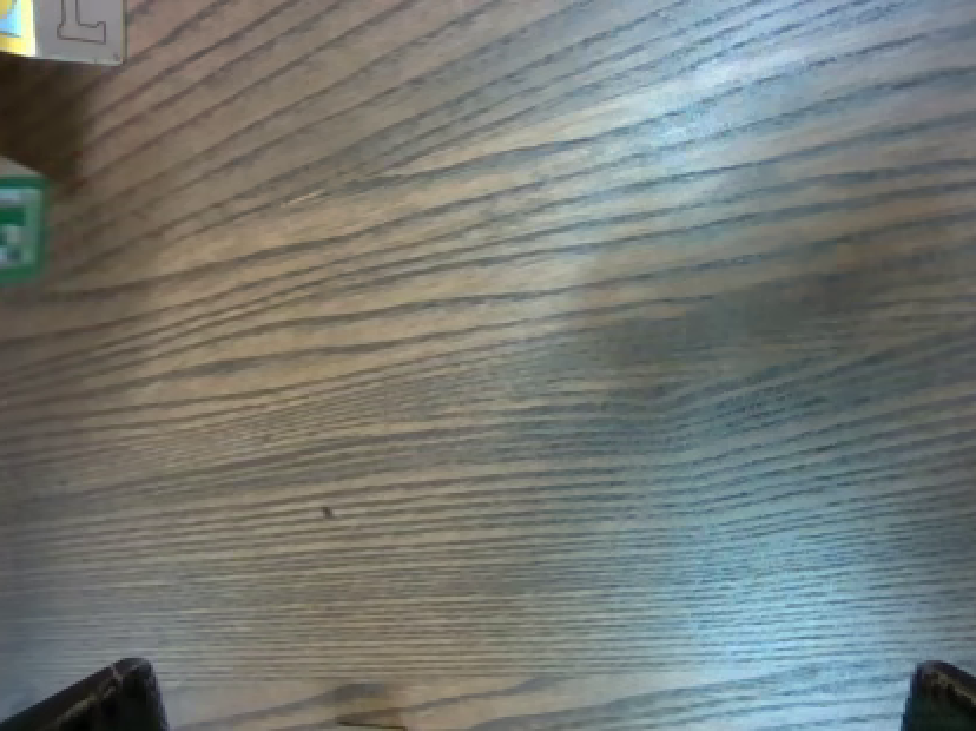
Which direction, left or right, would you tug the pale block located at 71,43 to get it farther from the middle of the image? left
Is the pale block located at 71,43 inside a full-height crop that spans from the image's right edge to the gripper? no
